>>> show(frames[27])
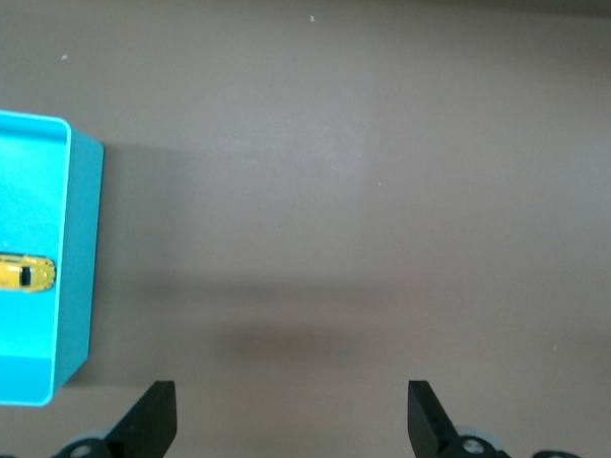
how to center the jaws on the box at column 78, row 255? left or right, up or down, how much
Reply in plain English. 10.9 inches to the left and 0.6 inches up, then it's aligned.
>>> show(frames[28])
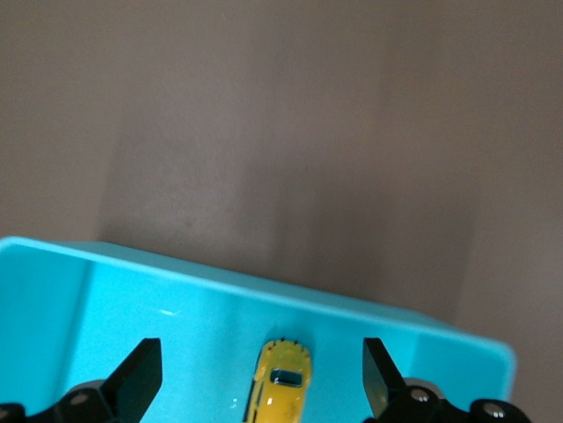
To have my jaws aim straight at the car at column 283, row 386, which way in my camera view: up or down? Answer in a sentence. It has to go down to point at the car at column 283, row 386.
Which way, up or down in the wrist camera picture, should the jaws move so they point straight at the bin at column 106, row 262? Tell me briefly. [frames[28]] Up, in the camera frame.
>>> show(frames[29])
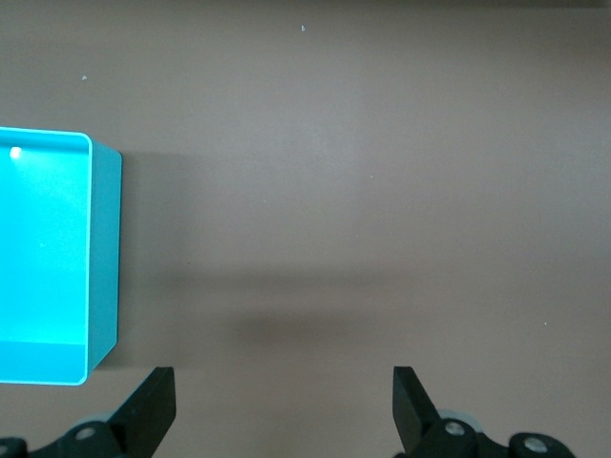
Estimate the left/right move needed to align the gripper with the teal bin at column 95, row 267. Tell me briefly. I'd say 10.5 inches to the left.
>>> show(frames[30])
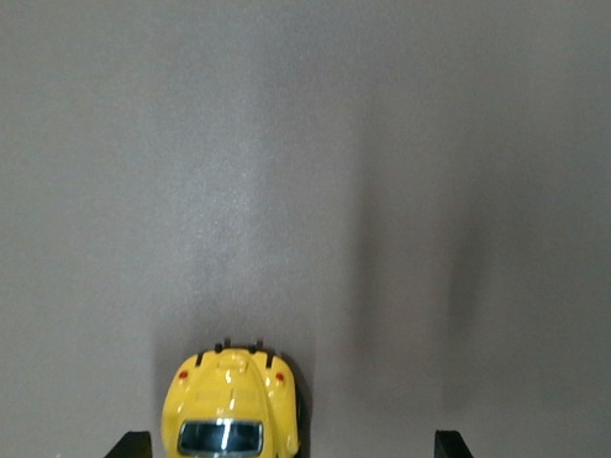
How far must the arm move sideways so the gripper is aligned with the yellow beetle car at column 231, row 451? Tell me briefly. 0.7 inches to the left or so.
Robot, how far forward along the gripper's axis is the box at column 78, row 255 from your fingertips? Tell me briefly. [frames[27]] 12.1 inches more.
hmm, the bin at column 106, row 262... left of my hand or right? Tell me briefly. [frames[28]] The bin at column 106, row 262? left.
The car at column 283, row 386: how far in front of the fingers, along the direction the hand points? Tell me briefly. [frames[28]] Close to 3.1 inches.
